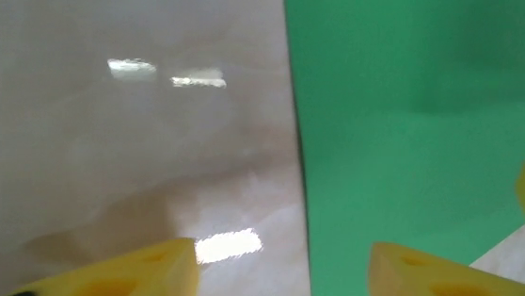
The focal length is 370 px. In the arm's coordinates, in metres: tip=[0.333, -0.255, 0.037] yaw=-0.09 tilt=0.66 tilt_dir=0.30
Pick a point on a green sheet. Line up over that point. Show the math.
Green sheet: at (431, 0)
Going straight down, the gripper lands at: (242, 222)
Error right in the image: about 0.079 m
Error up in the image: about 0.068 m
Image right, in the arm's axes = (cos(yaw), sin(yaw)) = (cos(-0.09), sin(-0.09)) = (0.996, -0.090)
Image up, in the arm's axes = (-sin(yaw), cos(yaw)) = (0.090, 0.996)
Move = error right * image right + error up * image up = 0.079 * (0.996, -0.090) + 0.068 * (0.090, 0.996) = (0.085, 0.061) m
Target = tip + move = (0.333, -0.255) + (0.085, 0.061) = (0.418, -0.194) m
Distance to move = sqrt(0.085^2 + 0.061^2) = 0.105 m
Lined up before the move (within 0.02 m)? 0.105 >= 0.02, so no
